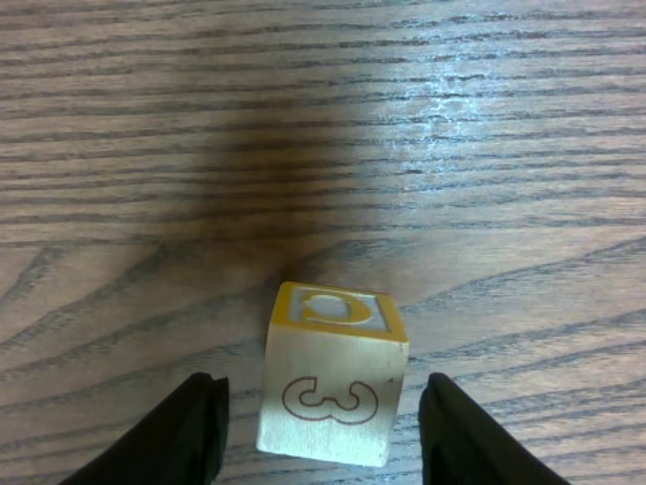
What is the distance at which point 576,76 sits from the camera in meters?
0.11

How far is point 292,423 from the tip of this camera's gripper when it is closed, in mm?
9

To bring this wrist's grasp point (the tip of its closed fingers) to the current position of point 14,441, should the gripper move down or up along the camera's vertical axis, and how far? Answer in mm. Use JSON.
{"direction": "down", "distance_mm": 28}

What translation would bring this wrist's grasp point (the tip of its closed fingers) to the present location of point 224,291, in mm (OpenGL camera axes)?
(-23, 20, -25)

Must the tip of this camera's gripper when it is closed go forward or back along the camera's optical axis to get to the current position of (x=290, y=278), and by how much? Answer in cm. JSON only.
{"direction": "forward", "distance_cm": 2.4}

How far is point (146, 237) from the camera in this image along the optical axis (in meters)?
0.12

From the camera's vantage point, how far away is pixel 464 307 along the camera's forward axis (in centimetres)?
12.0

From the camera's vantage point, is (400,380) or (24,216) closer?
(400,380)

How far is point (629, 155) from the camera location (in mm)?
111

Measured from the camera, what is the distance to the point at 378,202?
4.51 inches

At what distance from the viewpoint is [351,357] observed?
0.09 metres

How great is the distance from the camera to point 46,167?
4.48 inches

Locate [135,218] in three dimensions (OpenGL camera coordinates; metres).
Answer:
(-0.051, 0.006, -0.116)

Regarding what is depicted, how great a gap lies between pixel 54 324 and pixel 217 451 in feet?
0.22

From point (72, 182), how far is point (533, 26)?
0.404 feet

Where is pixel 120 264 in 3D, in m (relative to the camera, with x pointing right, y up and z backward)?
(-0.056, -0.006, -0.119)

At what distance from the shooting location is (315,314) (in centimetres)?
9.3

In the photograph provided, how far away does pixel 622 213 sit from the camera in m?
0.11

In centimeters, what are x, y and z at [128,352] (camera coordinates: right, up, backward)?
(-5.7, -3.2, -12.5)

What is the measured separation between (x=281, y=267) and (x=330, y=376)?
0.04m

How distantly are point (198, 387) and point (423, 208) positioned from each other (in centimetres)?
7.0

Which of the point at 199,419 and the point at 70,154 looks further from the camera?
the point at 70,154

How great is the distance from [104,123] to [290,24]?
5.4 centimetres

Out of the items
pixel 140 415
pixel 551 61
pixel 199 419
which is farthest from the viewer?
pixel 140 415

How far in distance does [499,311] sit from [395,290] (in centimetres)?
2.9

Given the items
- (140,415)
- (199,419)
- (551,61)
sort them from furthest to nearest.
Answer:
(140,415) → (551,61) → (199,419)

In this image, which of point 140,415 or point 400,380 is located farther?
point 140,415
